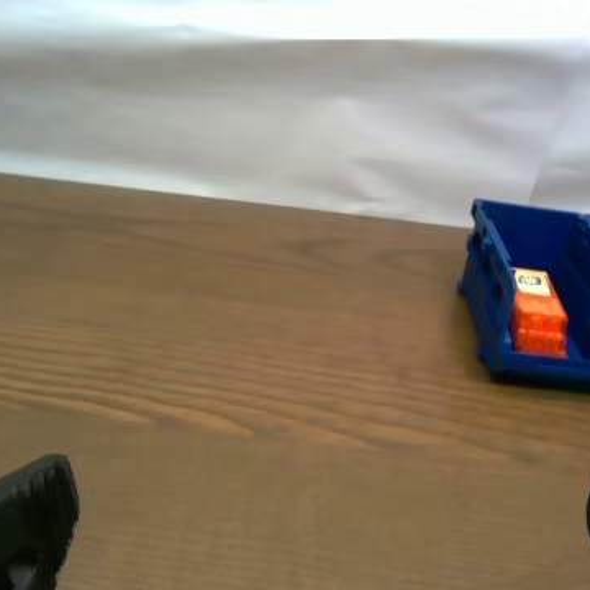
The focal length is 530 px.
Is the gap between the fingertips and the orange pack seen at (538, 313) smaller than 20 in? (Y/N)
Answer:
Y.
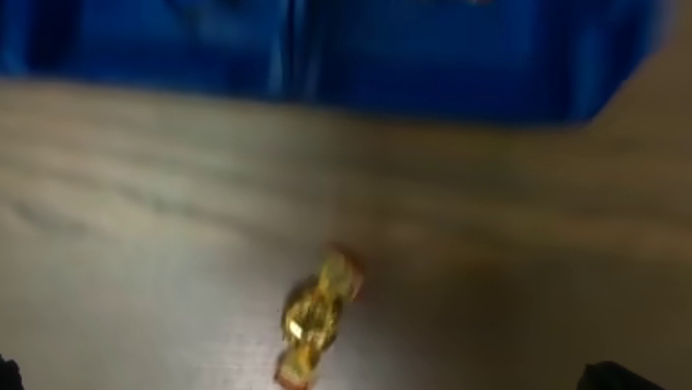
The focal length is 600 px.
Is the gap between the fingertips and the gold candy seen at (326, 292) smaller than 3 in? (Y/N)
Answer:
N.
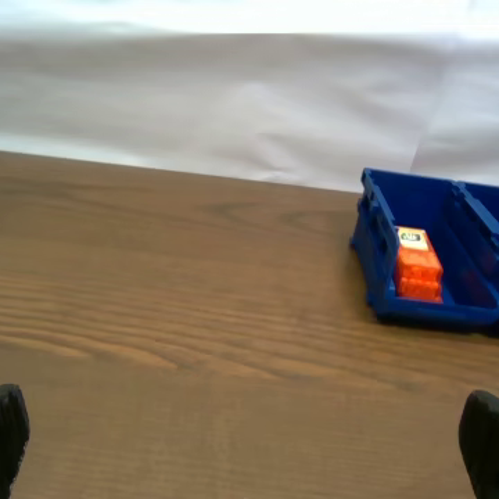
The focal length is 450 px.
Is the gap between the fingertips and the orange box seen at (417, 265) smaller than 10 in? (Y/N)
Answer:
N.
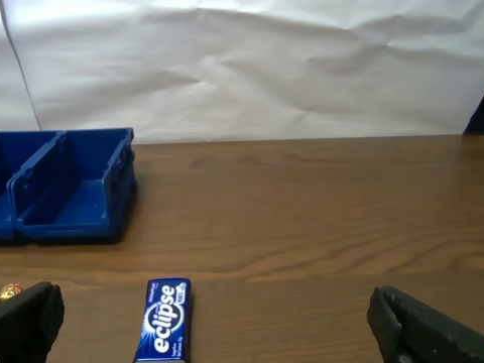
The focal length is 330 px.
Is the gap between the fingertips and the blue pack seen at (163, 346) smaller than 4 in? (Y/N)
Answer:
N.
